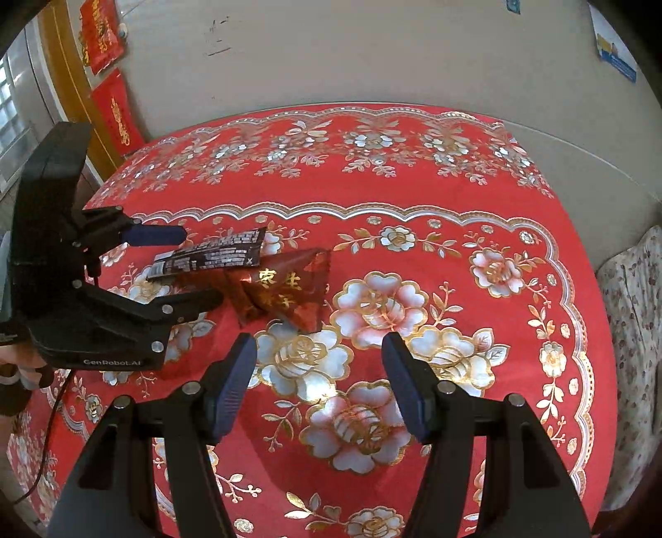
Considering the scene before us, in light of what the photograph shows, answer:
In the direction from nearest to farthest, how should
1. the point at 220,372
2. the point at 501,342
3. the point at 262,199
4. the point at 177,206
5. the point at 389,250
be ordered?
the point at 220,372 < the point at 501,342 < the point at 389,250 < the point at 262,199 < the point at 177,206

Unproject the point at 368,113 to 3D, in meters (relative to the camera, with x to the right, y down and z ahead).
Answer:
(0.082, -0.259, 0.355)

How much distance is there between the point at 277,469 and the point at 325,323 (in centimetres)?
9.7

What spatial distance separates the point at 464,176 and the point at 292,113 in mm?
320

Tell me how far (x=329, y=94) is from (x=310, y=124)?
12.0 cm

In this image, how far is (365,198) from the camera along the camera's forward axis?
0.226 meters

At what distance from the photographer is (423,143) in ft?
0.911

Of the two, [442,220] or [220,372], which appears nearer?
[220,372]

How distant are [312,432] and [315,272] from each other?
0.304 feet

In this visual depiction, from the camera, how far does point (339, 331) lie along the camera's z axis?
15.7cm

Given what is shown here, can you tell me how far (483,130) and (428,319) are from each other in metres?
0.351

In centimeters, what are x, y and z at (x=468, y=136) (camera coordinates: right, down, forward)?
(21.8, -19.4, 28.4)

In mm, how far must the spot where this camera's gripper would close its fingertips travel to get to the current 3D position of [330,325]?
32

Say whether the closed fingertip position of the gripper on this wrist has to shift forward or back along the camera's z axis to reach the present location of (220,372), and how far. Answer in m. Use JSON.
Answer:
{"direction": "back", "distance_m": 0.045}

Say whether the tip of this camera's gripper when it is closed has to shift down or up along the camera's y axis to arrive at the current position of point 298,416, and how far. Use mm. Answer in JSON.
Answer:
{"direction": "down", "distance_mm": 47}

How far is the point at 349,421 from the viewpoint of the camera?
0.405 feet

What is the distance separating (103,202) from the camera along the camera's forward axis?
1.150 ft

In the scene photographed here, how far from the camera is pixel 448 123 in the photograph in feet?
1.029

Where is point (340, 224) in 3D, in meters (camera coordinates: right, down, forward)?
(0.019, -0.039, 0.211)

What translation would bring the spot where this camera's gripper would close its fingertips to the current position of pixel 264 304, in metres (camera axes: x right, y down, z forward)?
(-0.033, -0.017, 0.021)

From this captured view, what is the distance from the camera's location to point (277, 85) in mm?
395

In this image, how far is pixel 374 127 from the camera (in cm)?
31.8

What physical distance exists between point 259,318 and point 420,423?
12.9 cm

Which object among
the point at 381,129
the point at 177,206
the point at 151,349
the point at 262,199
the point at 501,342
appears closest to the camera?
the point at 151,349

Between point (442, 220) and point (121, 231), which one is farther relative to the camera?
point (442, 220)

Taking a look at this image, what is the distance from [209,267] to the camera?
156 millimetres

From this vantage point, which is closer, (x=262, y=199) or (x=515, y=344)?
(x=515, y=344)
